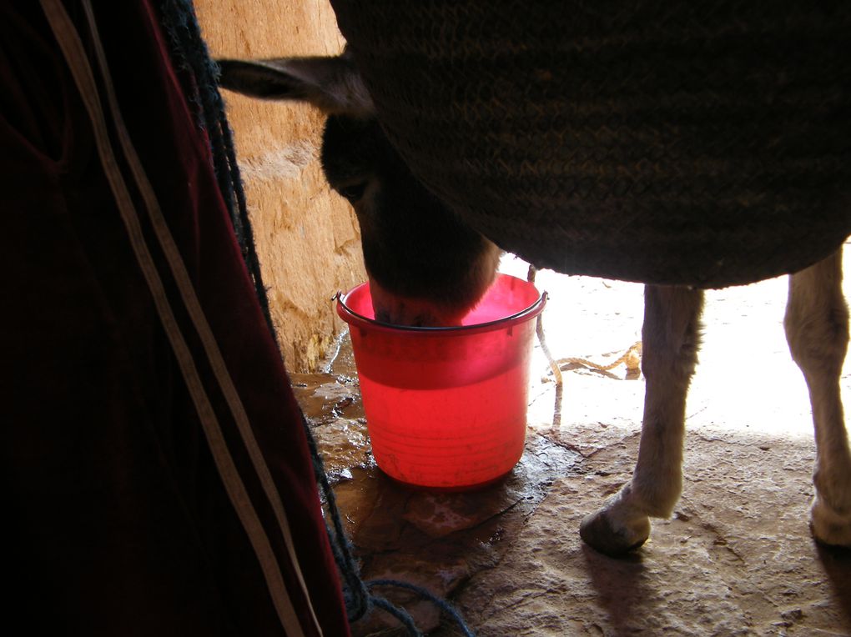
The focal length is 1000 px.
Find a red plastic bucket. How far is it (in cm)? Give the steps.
Position in the image: (448, 387)
Edge pixels: (401, 480), (502, 274)
Apparent span = √((502 − 401)² + (480 − 274)²) = 229 px
Real span ≈ 32.0 cm
Depth = focal length × real span / apparent span = 1000 × 32.0 / 229 = 139.7 cm
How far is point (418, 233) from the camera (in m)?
1.222
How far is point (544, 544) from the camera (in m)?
1.314
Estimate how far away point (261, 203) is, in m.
1.741
